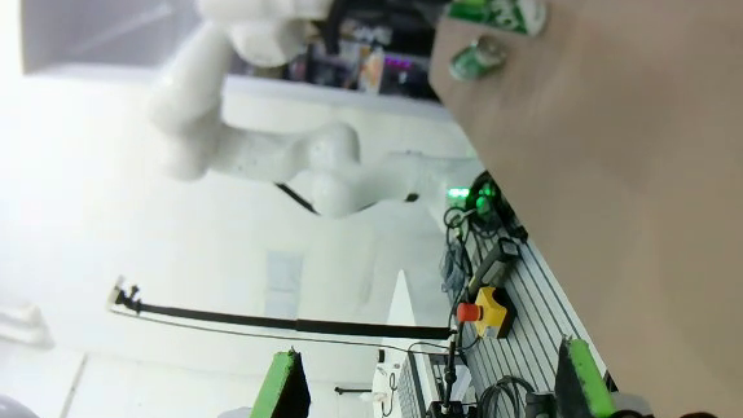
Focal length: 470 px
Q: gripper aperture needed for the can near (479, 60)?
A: 5.2 cm
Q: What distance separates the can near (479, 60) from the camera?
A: 71.2 cm
